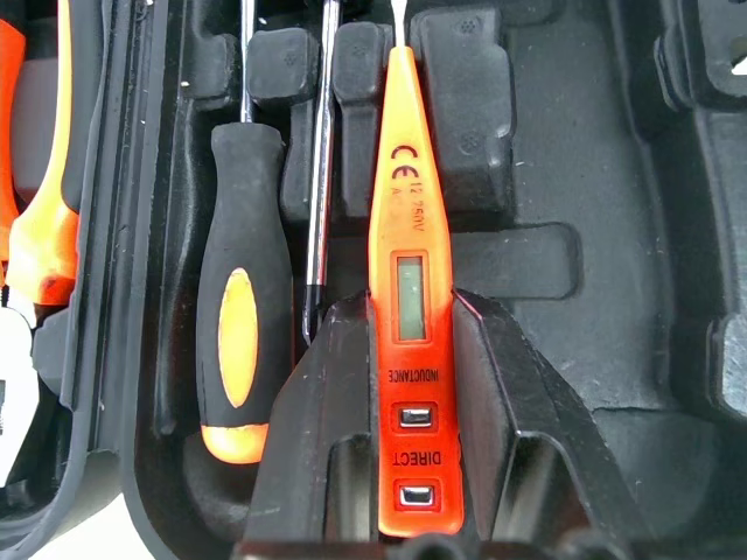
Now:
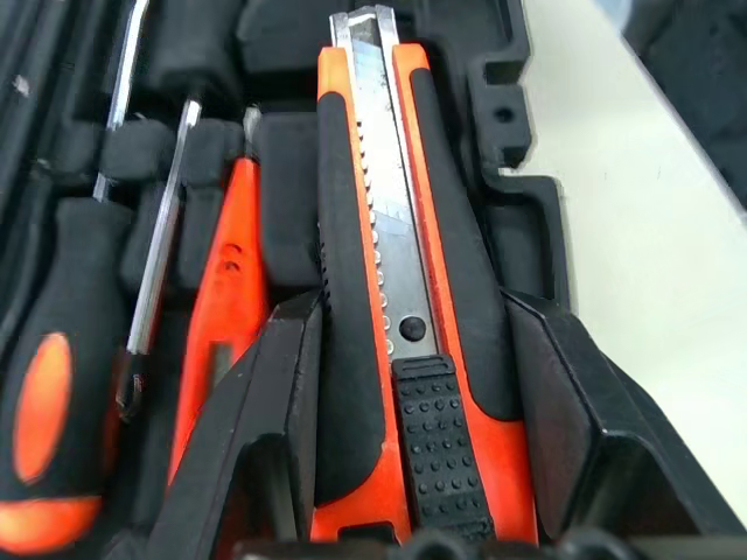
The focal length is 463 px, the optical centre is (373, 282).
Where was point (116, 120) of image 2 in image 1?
[248, 30]
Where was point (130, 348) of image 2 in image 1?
[309, 278]
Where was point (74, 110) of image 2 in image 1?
[203, 21]
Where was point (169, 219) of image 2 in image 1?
[327, 141]
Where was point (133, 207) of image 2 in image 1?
[284, 127]
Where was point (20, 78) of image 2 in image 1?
out of view
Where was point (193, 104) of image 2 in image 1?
[333, 4]
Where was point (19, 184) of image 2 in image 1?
[168, 112]
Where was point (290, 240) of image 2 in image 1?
[470, 162]
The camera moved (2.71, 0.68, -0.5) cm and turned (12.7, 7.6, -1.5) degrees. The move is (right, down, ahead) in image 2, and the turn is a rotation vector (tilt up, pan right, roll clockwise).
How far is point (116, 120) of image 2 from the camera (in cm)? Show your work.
Same point in image 1: (248, 30)
Lens distortion: small
With the camera's turn undone = (248, 30) rotated by (-12.7, -7.6, 1.5) degrees = (199, 139)
Parallax in x = 199 - 116 = 83 px
Pixels from centre = 199 - 373 = -174 px
Depth = (focal length * move right - pixels from centre * move ahead) / parallax = (463 * 2.71 - (-174) * (-0.5)) / 83 = (1254.73 - 87) / 83 = 1167.73 / 83 = 14.1 cm
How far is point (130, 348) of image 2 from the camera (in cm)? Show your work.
Same point in image 1: (309, 278)
Lens distortion: small
With the camera's turn undone = (309, 278) rotated by (-12.7, -7.6, 1.5) degrees = (241, 381)
Parallax in x = 241 - 130 = 111 px
Pixels from centre = 241 - 373 = -132 px
Depth = (focal length * move right - pixels from centre * move ahead) / parallax = (463 * 2.71 - (-132) * (-0.5)) / 111 = (1254.73 - 66) / 111 = 1188.73 / 111 = 10.7 cm
